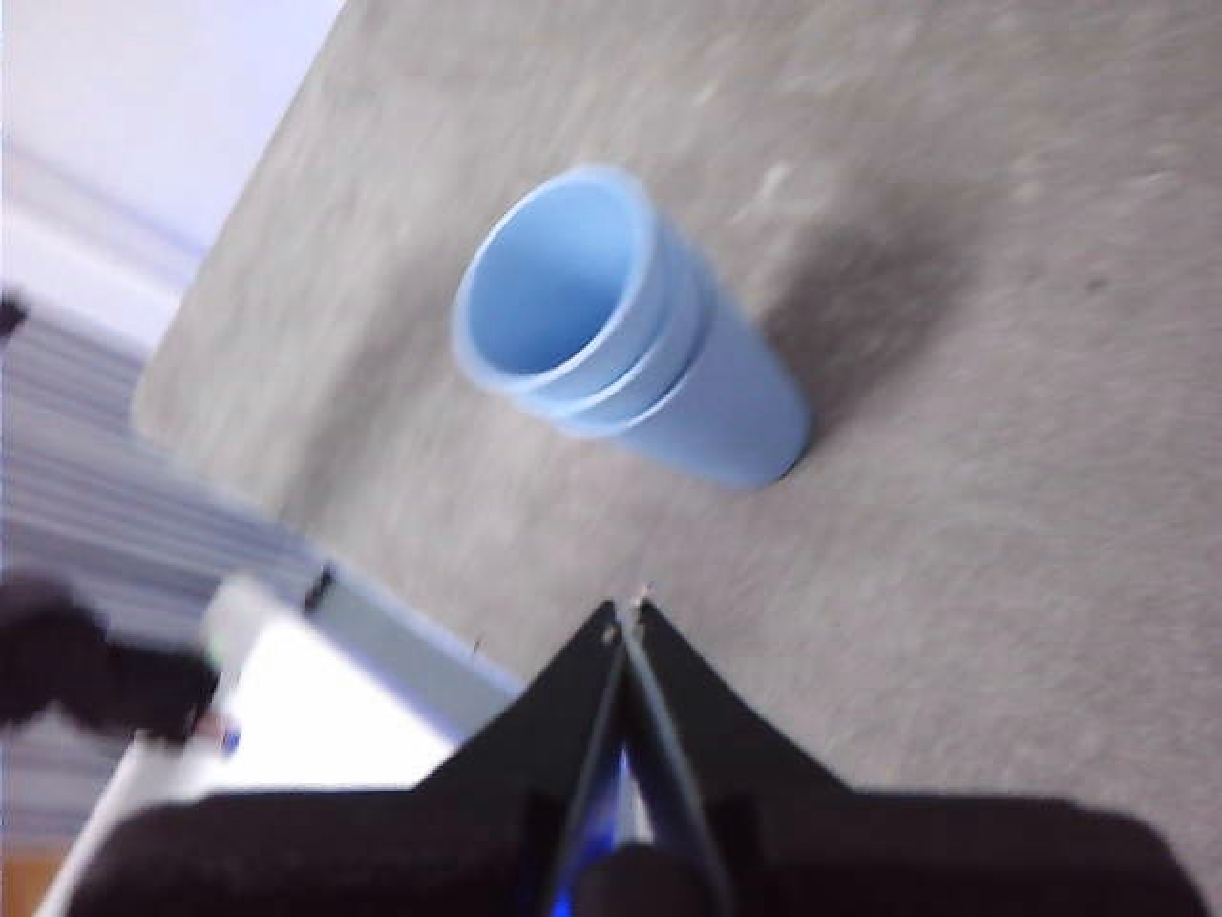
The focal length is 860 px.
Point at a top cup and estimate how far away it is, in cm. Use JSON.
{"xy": [562, 295], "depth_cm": 33.5}
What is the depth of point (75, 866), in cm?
52.9
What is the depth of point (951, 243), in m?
0.373
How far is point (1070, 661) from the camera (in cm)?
29.2
